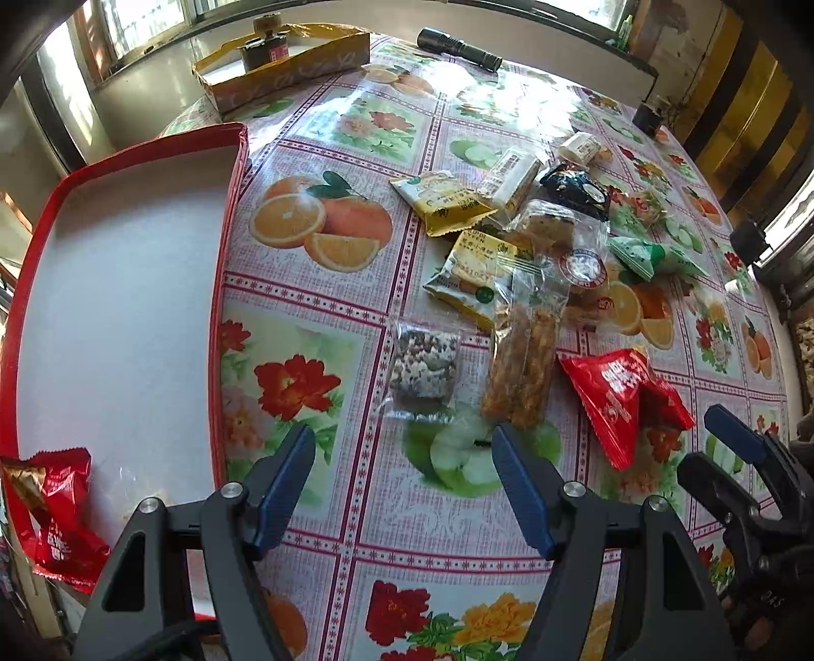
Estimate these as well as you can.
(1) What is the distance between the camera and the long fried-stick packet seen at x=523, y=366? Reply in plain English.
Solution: The long fried-stick packet seen at x=523, y=366 has a depth from the camera of 0.140 m.
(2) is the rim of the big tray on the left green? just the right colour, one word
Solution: Red
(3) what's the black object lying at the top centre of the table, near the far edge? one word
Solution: Flashlight
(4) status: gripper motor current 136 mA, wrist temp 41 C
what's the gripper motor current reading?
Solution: 136 mA
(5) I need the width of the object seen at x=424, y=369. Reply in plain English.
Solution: The object seen at x=424, y=369 is roughly 0.029 m across.
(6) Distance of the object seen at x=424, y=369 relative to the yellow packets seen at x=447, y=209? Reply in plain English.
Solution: The direct distance between the yellow packets seen at x=447, y=209 and the object seen at x=424, y=369 works out to 0.100 m.
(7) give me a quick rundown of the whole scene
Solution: A table with a patterned fruit-and-flower cloth has a loose group of wrapped snacks spread over its middle and right side. A shallow red-rimmed tray with a pale inside sits on the left, and there's a smaller yellow box at the far end. Dark gripper fingers with blue pads reach in from the bottom, and windows light the room from behind.
